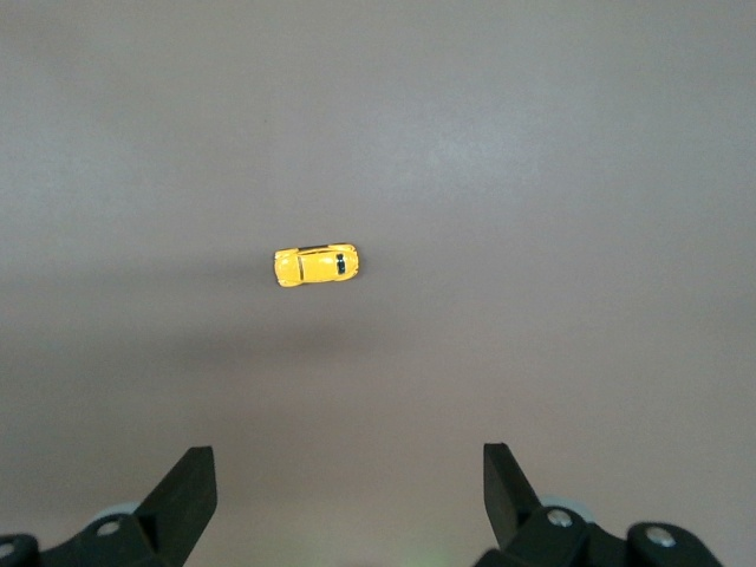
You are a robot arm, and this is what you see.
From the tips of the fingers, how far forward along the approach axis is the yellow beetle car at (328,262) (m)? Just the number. 0.397
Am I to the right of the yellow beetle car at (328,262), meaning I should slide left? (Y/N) Y.
